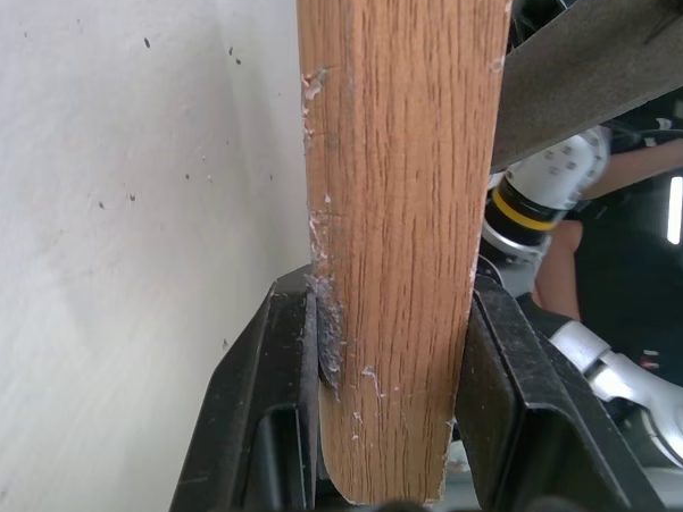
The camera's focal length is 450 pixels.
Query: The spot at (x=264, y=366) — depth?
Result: approximately 66 mm
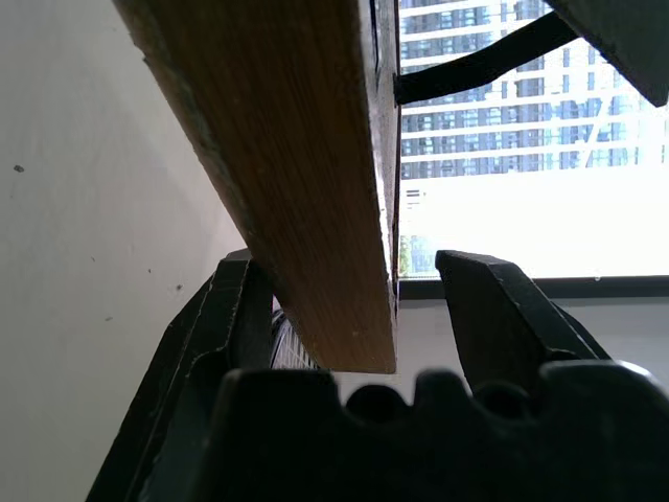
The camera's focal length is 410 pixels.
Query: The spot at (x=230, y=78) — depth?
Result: approximately 62 mm
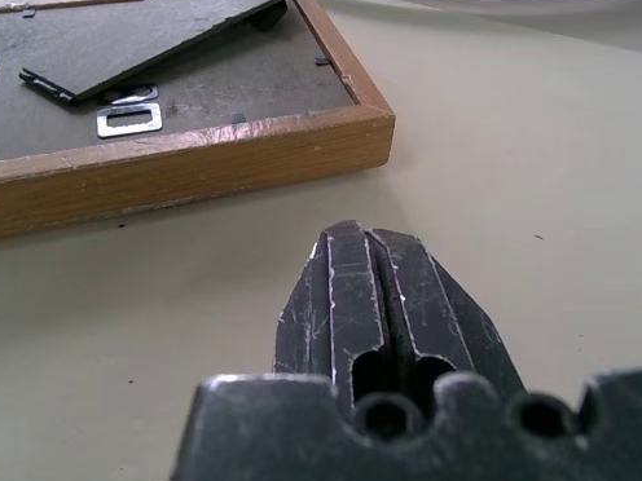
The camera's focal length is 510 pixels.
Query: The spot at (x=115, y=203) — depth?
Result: approximately 148 mm
